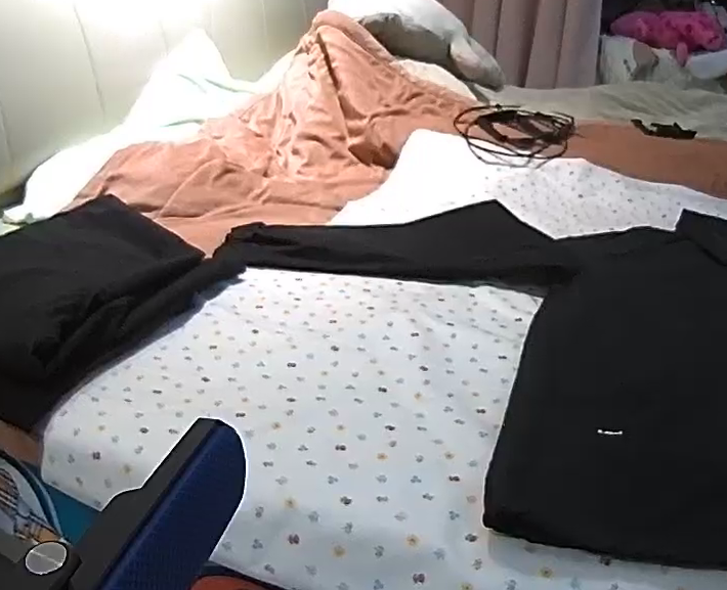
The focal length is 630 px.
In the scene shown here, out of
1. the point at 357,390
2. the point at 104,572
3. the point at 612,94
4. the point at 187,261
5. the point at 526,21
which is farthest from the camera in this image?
the point at 526,21

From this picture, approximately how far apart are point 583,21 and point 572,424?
1.64 meters

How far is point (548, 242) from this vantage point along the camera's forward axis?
2.603 ft

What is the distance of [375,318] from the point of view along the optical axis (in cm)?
63.2

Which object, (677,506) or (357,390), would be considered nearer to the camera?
(677,506)

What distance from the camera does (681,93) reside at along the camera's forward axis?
4.782 ft

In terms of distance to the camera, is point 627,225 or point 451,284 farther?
point 627,225

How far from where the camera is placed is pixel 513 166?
1089 millimetres

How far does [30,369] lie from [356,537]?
0.28 m

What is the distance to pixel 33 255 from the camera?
0.64 metres

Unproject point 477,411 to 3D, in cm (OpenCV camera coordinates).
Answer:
(8.9, 9.4, 49.6)

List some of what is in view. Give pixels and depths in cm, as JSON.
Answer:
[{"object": "folded black garment", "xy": [36, 297], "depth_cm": 53.6}]

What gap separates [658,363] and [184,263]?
1.603 ft

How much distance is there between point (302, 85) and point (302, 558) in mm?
1029

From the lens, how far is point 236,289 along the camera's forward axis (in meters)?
0.69

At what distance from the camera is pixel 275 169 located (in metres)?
1.11

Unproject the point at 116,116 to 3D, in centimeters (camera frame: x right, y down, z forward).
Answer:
(-48.1, -32.0, 110.3)

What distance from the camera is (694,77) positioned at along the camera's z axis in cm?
164.4
